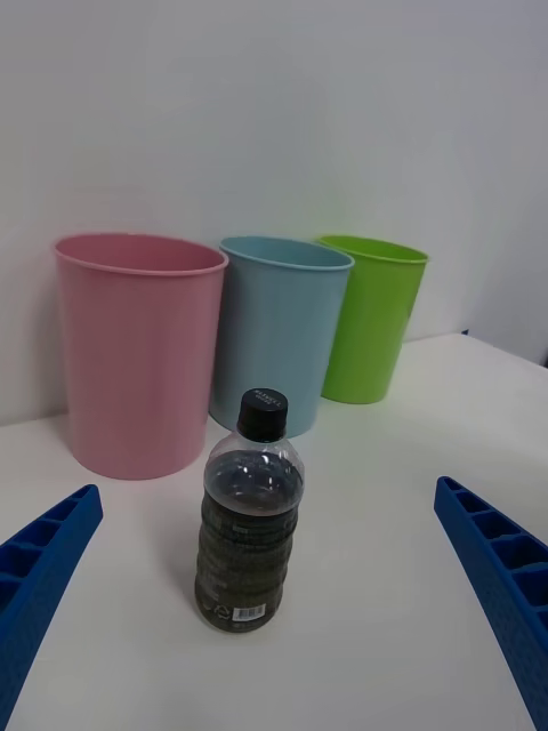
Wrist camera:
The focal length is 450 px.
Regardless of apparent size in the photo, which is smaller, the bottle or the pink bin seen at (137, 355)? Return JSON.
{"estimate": "bottle"}
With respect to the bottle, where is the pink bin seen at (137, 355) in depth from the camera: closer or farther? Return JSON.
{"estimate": "farther"}
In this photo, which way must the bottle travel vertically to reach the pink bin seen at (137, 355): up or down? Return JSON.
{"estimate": "up"}
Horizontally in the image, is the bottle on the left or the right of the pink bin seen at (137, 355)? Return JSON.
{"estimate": "right"}
